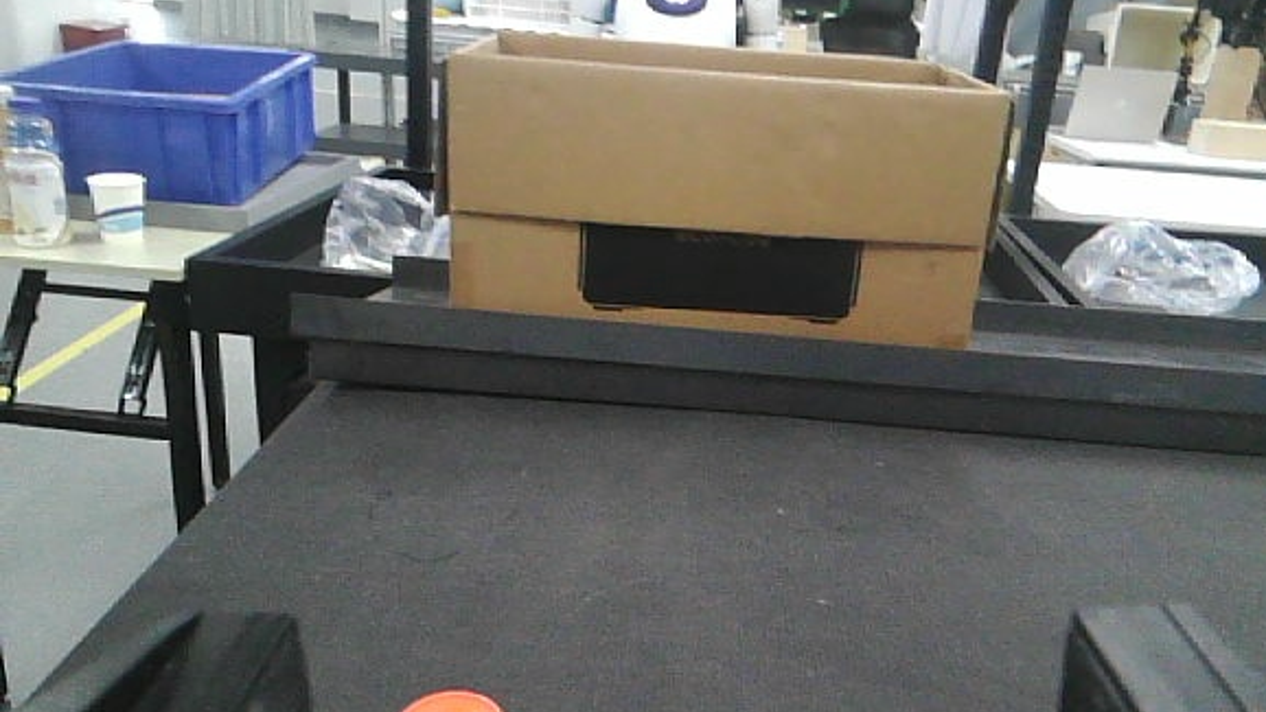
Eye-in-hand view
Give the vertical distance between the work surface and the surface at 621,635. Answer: 0 millimetres.
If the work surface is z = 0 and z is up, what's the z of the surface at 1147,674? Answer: 334 millimetres.
